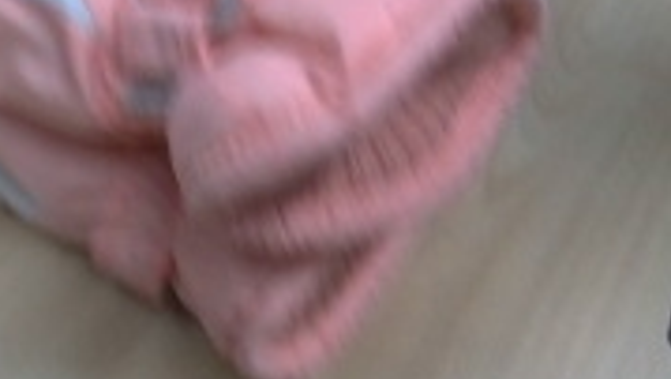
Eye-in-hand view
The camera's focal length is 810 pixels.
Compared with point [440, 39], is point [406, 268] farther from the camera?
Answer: yes
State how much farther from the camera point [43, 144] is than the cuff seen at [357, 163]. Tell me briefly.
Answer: Depth difference is 32 millimeters.
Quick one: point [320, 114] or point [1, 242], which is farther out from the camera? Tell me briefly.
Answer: It would be point [1, 242].
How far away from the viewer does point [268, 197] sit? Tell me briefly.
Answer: Looks like 164 millimeters.
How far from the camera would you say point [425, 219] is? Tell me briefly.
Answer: Depth: 251 millimeters.
